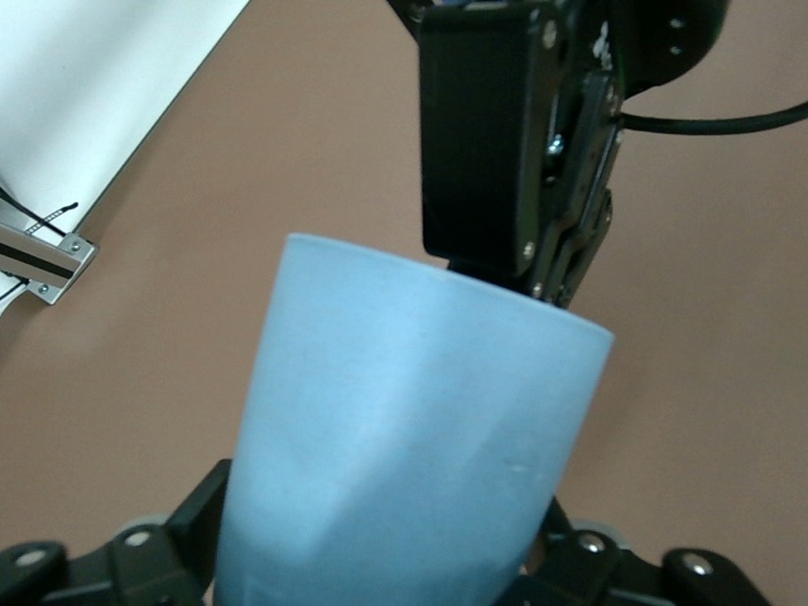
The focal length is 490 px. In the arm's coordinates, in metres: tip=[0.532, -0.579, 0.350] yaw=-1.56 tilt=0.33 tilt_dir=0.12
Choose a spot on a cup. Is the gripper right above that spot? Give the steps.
Cup: at (404, 442)
Where the gripper would land: (377, 493)
Gap right in the image ≈ 0.013 m
Gap up in the image ≈ 0.018 m
Image right, in the arm's axes = (cos(yaw), sin(yaw)) = (cos(-1.56), sin(-1.56)) = (0.011, -1.000)
Image up, in the arm's axes = (-sin(yaw), cos(yaw)) = (1.000, 0.011)
Move = gap right * image right + gap up * image up = 0.013 * (0.011, -1.000) + 0.018 * (1.000, 0.011) = (0.018, -0.013) m
Target = tip + move = (0.532, -0.579) + (0.018, -0.013) = (0.550, -0.592) m
Distance to move = sqrt(0.018^2 + (-0.013)^2) = 0.022 m
Lined up (within 0.02 m)? 0.022 >= 0.02, so no
